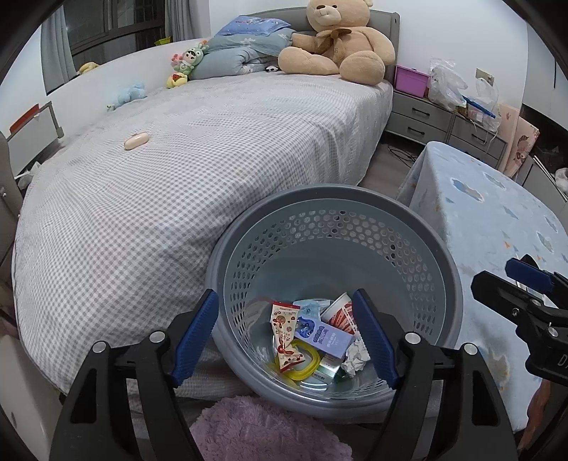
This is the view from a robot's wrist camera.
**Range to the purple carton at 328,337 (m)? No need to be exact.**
~0.32 m

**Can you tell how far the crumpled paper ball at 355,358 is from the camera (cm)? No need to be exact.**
~29 cm

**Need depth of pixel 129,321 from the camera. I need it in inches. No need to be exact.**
~5 in

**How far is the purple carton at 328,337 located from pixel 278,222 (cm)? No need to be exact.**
~20 cm

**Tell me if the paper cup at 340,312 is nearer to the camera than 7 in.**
nope

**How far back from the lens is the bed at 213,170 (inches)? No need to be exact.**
~9 in

